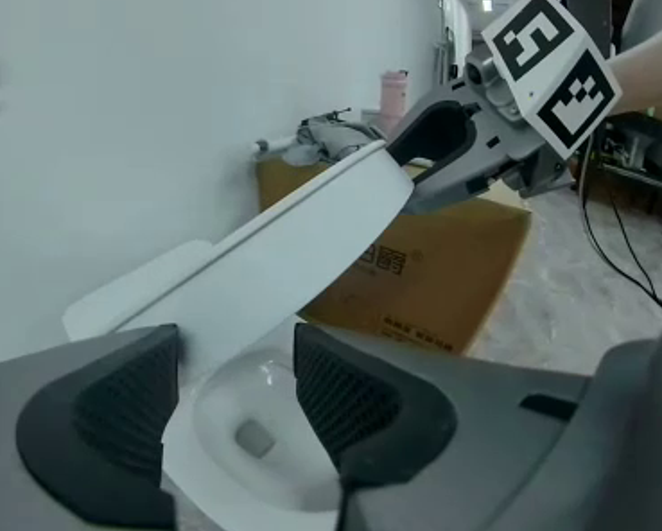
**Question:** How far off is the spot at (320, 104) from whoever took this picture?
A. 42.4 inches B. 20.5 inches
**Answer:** A. 42.4 inches

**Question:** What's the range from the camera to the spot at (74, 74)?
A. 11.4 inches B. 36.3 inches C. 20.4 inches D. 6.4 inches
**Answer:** A. 11.4 inches

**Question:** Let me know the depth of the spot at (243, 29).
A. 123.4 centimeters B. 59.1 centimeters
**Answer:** B. 59.1 centimeters

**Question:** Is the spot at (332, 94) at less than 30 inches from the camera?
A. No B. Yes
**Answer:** A. No

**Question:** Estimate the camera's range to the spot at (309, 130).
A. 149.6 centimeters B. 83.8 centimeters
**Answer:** B. 83.8 centimeters

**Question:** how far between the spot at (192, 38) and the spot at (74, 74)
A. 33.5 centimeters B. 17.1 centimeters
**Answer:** A. 33.5 centimeters

